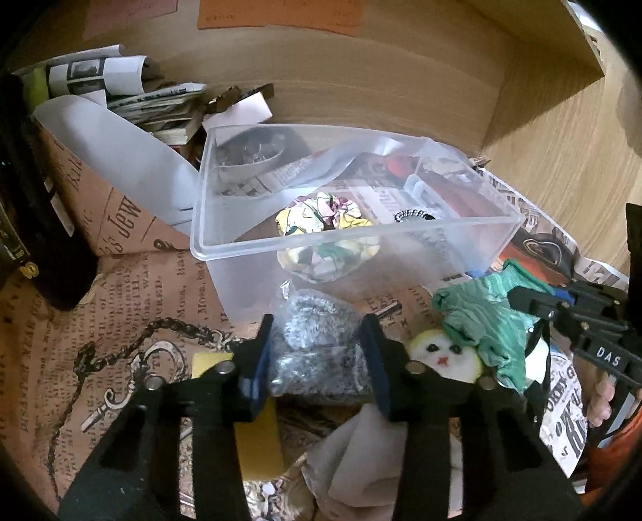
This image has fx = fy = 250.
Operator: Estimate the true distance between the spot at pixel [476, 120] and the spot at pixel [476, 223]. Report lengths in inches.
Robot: 15.0 inches
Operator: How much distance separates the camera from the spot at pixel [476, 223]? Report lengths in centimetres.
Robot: It's about 14.2 centimetres away.
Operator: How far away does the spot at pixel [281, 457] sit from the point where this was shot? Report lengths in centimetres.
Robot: Roughly 7.6 centimetres from the viewpoint.
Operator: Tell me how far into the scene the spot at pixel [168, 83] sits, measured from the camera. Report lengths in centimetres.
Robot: 19.3 centimetres or so.
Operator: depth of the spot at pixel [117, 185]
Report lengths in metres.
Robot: Somewhere near 0.141 metres.
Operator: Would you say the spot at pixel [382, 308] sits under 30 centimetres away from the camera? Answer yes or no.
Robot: Yes
